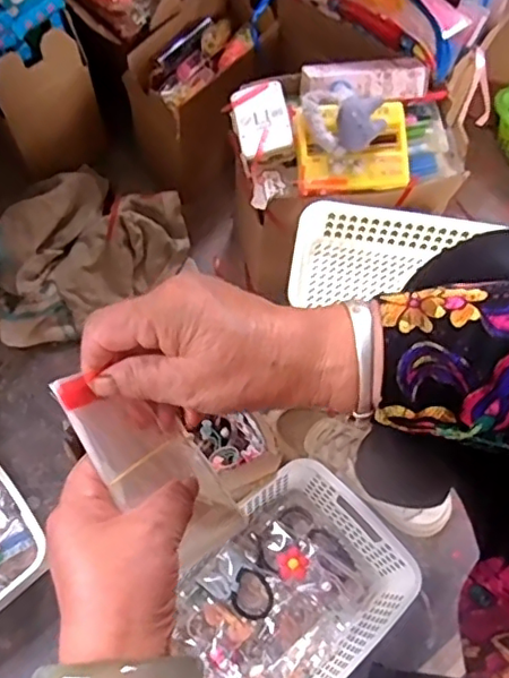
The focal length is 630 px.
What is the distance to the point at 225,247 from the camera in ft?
3.099

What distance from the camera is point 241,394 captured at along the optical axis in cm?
29.0

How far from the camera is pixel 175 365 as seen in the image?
0.969 ft

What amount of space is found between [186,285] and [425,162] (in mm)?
529

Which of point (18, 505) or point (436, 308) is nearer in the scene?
point (436, 308)

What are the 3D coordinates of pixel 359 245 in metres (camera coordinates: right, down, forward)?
(0.112, -0.099, 0.711)

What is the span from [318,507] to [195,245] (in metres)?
0.417

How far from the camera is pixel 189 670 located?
26.2 cm

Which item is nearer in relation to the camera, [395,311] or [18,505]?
[395,311]

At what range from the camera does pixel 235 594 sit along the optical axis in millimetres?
688

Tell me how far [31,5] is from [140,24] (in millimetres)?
135

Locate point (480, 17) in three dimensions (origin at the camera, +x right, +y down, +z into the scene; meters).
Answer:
(0.243, -0.345, 0.749)

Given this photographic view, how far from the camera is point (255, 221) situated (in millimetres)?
766

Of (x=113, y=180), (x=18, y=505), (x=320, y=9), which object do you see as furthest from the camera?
(x=113, y=180)

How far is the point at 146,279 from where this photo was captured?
2.899 feet

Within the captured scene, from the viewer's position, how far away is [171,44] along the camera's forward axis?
2.894 feet

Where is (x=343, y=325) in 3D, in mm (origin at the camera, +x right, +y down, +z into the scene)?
(41, -5, 300)

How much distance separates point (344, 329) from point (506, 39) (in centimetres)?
80.6

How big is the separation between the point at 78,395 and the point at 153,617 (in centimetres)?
11.7

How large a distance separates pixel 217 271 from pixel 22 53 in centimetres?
36.5

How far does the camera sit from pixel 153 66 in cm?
86.3

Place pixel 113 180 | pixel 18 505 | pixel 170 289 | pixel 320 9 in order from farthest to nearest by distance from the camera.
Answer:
1. pixel 113 180
2. pixel 320 9
3. pixel 18 505
4. pixel 170 289

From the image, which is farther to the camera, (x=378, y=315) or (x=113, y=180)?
(x=113, y=180)
